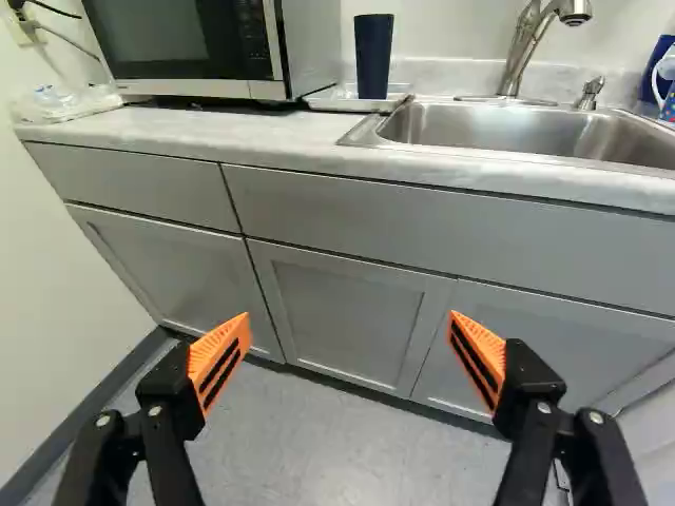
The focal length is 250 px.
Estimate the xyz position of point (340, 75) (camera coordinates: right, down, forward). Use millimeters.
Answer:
(-21, -574, 770)

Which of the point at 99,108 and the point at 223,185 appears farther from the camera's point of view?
the point at 99,108

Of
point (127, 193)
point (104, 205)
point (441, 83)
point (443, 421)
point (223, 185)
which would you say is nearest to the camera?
point (223, 185)

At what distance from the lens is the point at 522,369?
11.4cm

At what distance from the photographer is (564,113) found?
0.597 m

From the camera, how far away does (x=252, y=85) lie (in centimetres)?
53.6

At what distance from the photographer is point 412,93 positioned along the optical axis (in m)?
0.767

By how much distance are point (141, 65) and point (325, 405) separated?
42.56 inches

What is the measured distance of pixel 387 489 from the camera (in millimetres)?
693

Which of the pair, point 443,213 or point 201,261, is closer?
point 443,213

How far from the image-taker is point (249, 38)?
1.584 feet

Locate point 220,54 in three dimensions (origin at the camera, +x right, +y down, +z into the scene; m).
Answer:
(-0.261, -0.432, 0.515)

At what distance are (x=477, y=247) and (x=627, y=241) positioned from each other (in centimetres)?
18.4

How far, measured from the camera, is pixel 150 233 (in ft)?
2.171

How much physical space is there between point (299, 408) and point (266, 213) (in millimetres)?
690

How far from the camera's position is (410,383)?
763 millimetres

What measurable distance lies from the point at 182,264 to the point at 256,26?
59.3 cm

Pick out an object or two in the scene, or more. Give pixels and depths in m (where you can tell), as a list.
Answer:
- dark blue cup (373,57): 0.545 m
- shallow white tray (342,99)
